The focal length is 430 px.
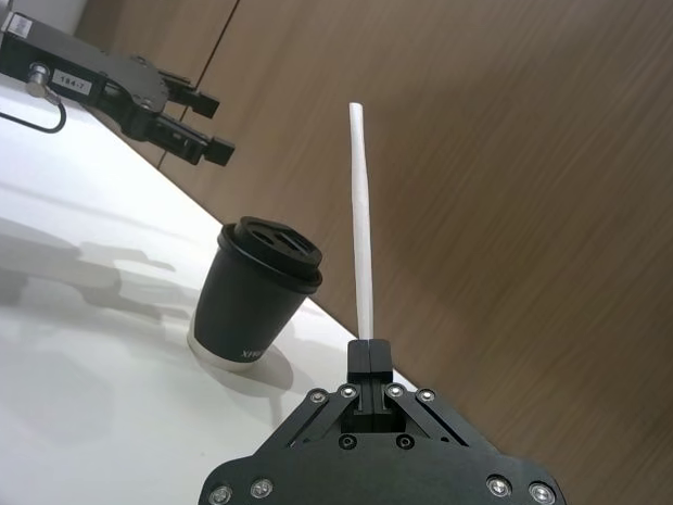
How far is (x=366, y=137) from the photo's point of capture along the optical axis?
53.8 centimetres

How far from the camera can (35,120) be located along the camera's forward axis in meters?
0.63

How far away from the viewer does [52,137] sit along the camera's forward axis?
0.60 m

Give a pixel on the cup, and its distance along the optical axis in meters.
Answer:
(252, 299), 0.306 meters

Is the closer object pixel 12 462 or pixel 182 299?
pixel 12 462

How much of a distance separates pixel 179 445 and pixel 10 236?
0.23m

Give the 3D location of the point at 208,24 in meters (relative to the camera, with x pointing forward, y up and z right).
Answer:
(0.669, 0.361, -0.201)

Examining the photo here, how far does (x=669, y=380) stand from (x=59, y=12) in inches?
44.48

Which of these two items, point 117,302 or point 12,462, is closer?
point 12,462

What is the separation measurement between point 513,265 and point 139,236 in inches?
15.98

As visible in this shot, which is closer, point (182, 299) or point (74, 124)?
point (182, 299)

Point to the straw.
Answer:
[362, 222]

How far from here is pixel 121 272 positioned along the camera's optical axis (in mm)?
382

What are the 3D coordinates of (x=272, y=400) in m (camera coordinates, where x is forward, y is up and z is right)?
(0.336, -0.116, -0.050)

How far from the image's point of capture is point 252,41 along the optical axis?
2.059ft

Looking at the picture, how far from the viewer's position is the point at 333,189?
1.831 ft

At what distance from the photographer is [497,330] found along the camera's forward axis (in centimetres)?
46.3

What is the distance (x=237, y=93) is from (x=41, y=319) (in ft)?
1.51

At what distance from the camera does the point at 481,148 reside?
0.47 m
